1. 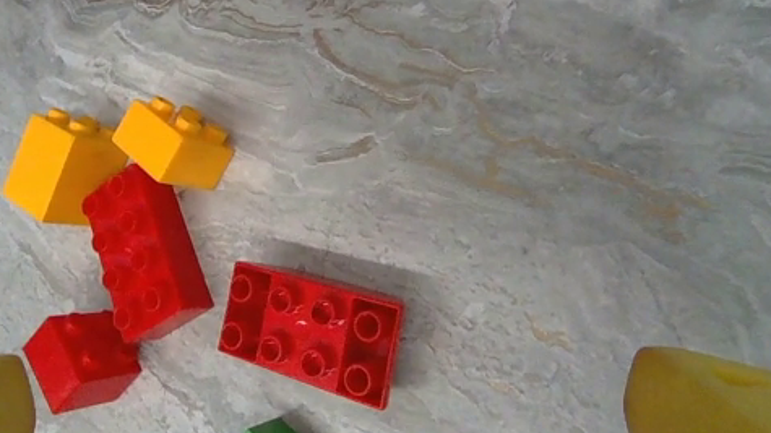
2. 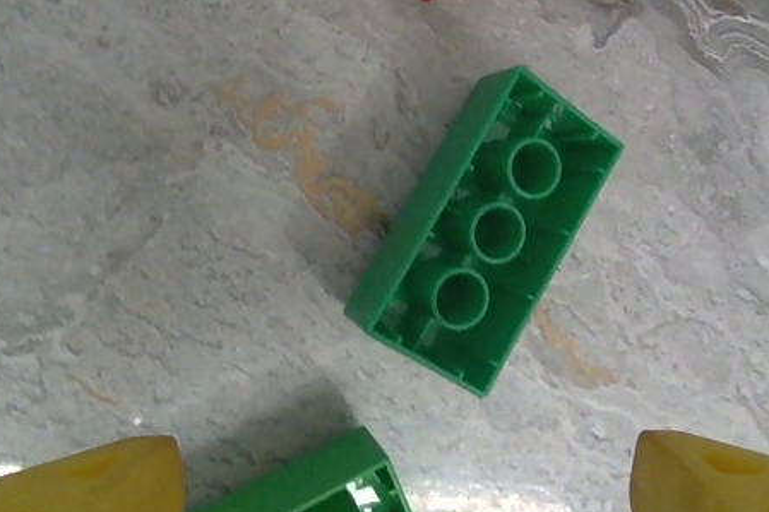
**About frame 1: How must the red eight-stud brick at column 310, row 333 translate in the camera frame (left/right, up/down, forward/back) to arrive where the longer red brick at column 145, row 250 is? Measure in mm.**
64 millimetres left, 20 millimetres up, 36 millimetres forward

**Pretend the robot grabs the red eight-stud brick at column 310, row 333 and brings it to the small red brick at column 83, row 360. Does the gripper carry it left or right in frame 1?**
left

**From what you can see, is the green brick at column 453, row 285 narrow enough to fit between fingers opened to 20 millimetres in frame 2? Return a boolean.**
false

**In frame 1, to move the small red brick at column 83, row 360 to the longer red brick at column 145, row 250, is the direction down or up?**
up

